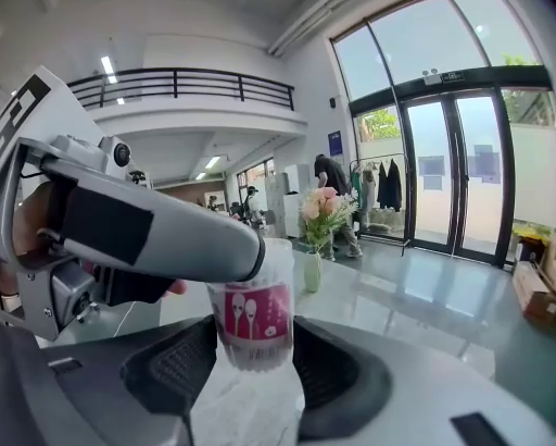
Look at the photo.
From the camera, how far is the surface at (328, 96)?
(1) 4.23 m
(2) 1.92 m
(3) 2.85 m
(4) 1.30 m
Answer: 3
Checking: how far is the surface at (161, 312) from my camera right now?
(1) 0.38 m
(2) 0.18 m
(3) 0.80 m
(4) 1.66 m
Answer: 1
What's the distance to the surface at (224, 127) from the camera position?
(1) 2.51 m
(2) 3.69 m
(3) 1.71 m
Answer: 1
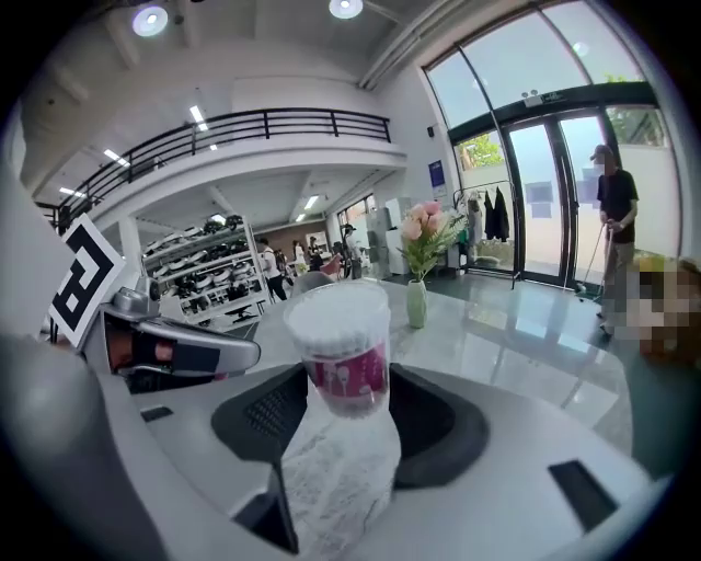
From the camera, how far is the surface at (223, 214)?
(1) 1.74 m
(2) 3.37 m
Answer: 2
Checking: how far is the surface at (297, 402) from my camera right now?
(1) 0.06 m
(2) 0.08 m
(3) 0.11 m
Answer: 2
What's the distance to the surface at (301, 431) from the camera position?
(1) 0.20 m
(2) 0.11 m
Answer: 1
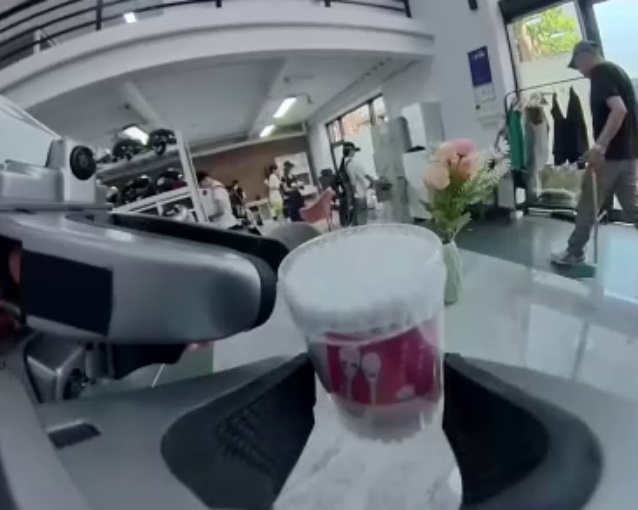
From the camera, how far is the surface at (306, 27)?
(1) 4.22 m
(2) 8.05 m
(3) 15.34 m
(4) 2.22 m
Answer: 4
Checking: how far is the surface at (249, 117) from my camera right now?
(1) 9.21 m
(2) 4.96 m
Answer: 2
What's the distance to the surface at (215, 219) from the camera position?
(1) 1.48 m
(2) 6.26 m
(3) 3.05 m
Answer: 3
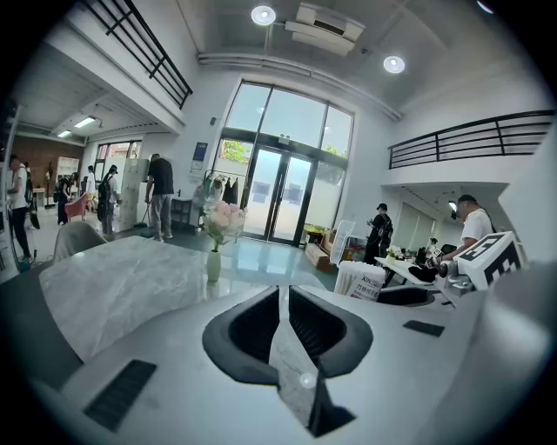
From the camera, how far is the surface at (287, 203)?
(1) 4.93 m
(2) 3.31 m
Answer: 2
Checking: how far is the surface at (236, 199) from my camera right now?
(1) 1.03 m
(2) 1.74 m
(3) 2.93 m
(4) 0.61 m
Answer: 3
What's the distance to the surface at (372, 243) from the camera position?
(1) 2.51 m
(2) 1.24 m
Answer: 1
